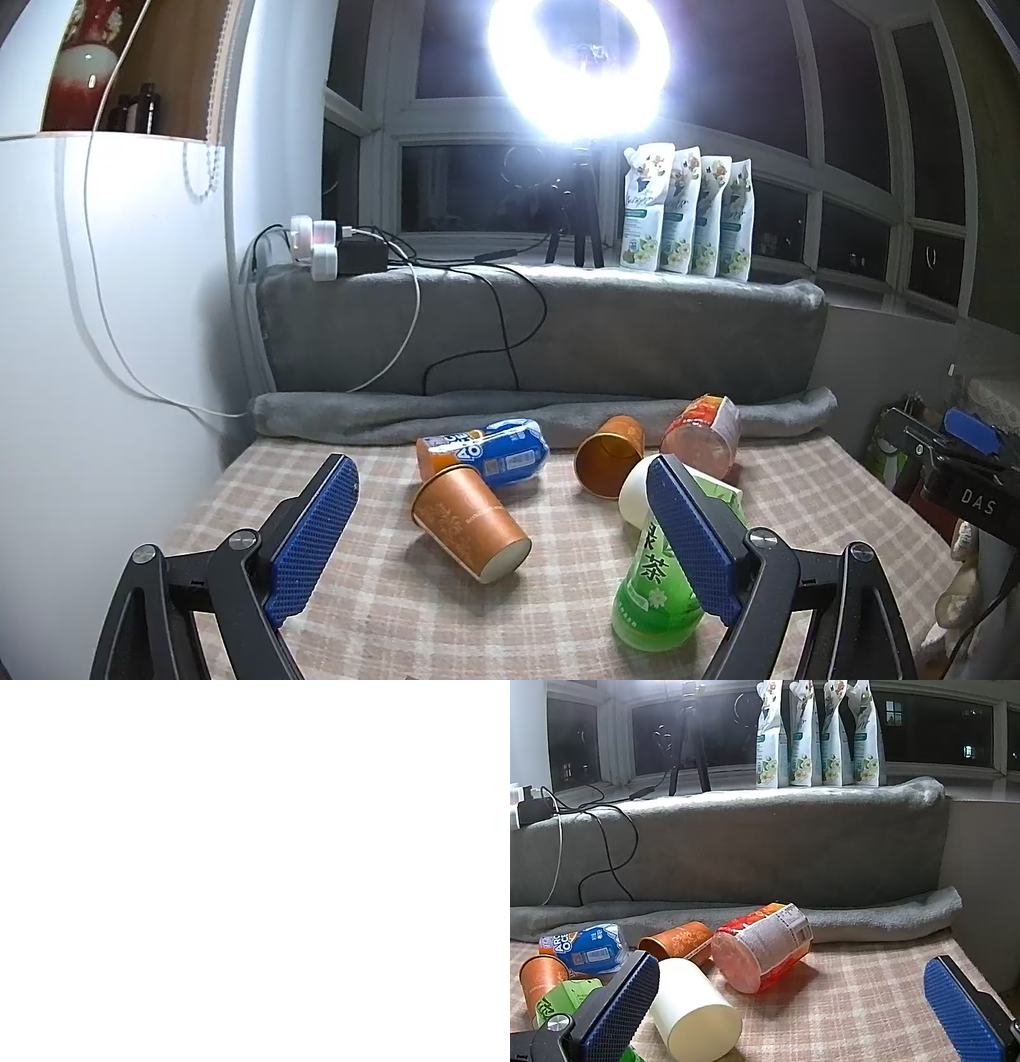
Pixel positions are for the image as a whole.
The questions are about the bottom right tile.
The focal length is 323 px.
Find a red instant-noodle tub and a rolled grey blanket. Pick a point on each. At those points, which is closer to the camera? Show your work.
Red instant-noodle tub: at (764, 952), depth ≈ 32.1 cm
Rolled grey blanket: at (866, 915), depth ≈ 41.7 cm
Comparison: 32.1 < 41.7
Closer to the camera: red instant-noodle tub
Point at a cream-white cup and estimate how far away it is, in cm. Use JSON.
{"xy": [696, 1017], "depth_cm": 23.6}
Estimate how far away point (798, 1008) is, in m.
0.326
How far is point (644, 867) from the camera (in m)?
0.452
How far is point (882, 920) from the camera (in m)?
0.413
